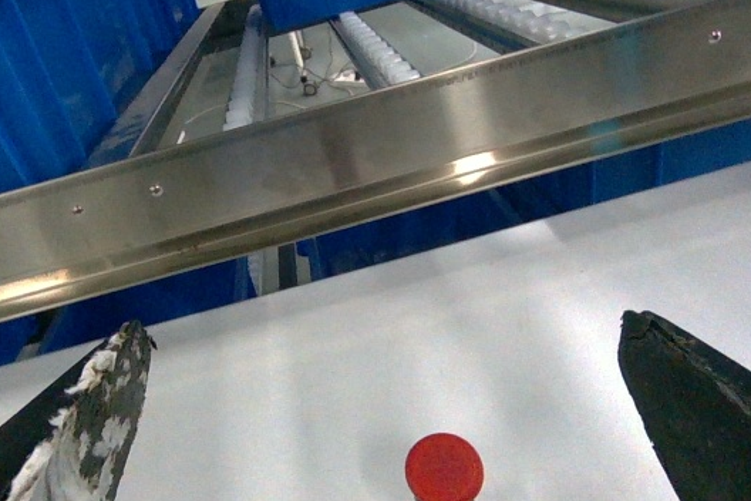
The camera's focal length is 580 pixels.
How far do the arm's fingertips sit from the red button at x=444, y=468? Measure in cm. Leave out the unit.
21.3
